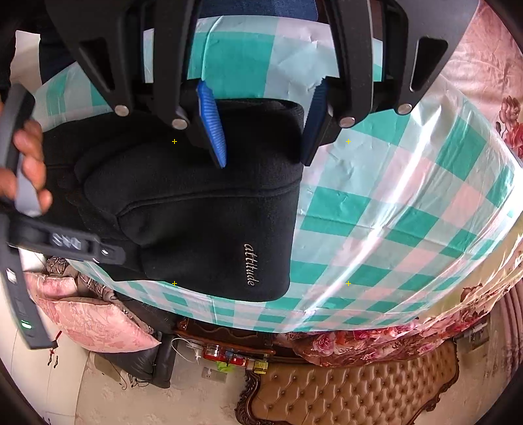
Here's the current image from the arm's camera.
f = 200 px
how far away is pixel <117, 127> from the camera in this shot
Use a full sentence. The depth of pixel <117, 127> is 12.4 centimetres.
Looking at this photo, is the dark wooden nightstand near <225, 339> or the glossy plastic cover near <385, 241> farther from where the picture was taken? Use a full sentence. When the dark wooden nightstand near <225, 339> and the glossy plastic cover near <385, 241> are compared by camera distance, the farther is the dark wooden nightstand.
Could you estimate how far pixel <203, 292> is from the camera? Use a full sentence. The distance between the lens and pixel <203, 292> is 22.5 centimetres.
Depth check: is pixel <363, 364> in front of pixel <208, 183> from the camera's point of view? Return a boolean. false
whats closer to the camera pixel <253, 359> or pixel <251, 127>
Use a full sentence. Comparing pixel <253, 359> and pixel <251, 127>, the smaller distance from the camera belongs to pixel <251, 127>.
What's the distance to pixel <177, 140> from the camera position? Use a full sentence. From where the picture was taken, pixel <177, 140> is about 12.2 centimetres away.
